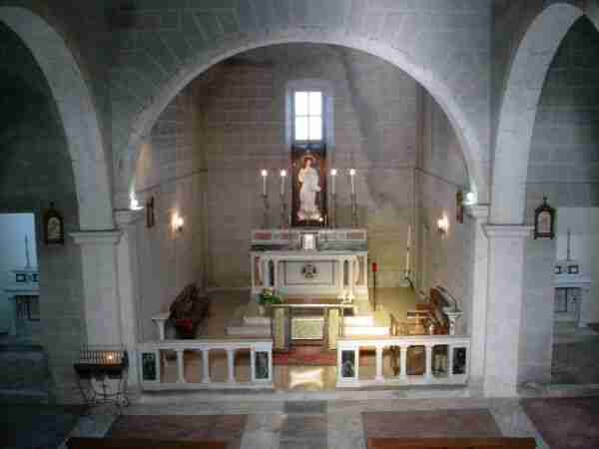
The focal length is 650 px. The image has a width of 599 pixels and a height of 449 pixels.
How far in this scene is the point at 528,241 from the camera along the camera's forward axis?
8.83m

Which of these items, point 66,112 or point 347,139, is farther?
point 347,139

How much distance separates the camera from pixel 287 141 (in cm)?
1496

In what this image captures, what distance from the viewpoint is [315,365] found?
1005 centimetres

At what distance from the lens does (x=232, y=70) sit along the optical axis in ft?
48.1

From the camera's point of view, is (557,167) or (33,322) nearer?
(557,167)

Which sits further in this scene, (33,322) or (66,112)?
(33,322)

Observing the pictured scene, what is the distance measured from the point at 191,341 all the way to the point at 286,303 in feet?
9.68

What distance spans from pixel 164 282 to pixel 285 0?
17.5ft

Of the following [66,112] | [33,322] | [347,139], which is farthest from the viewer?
[347,139]

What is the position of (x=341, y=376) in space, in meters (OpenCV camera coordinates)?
(0.60, 2.14, 9.07)

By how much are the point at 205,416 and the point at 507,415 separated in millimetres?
3981

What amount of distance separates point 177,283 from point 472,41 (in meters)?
6.92

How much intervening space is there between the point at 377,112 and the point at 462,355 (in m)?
7.22

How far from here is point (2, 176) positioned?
873cm

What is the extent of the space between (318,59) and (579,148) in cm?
727

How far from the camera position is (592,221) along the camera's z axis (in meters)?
12.7

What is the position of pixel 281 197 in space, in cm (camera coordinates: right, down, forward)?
(-43, -64, 1502)

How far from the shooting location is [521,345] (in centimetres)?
907

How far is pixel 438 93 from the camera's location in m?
8.17

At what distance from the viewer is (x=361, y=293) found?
1280 cm

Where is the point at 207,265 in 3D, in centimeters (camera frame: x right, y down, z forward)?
(-217, 97, 1519)

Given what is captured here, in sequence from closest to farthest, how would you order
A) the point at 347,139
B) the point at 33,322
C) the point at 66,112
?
the point at 66,112
the point at 33,322
the point at 347,139
